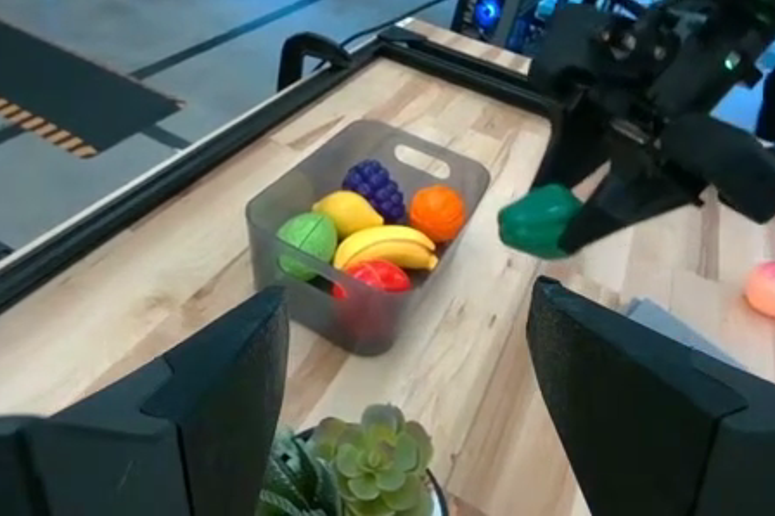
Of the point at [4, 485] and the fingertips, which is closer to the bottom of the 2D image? the point at [4, 485]
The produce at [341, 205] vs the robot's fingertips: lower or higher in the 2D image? higher
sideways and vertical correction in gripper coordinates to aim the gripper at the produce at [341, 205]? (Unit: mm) 22 left and 108 down
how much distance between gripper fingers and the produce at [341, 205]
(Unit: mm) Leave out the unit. 383
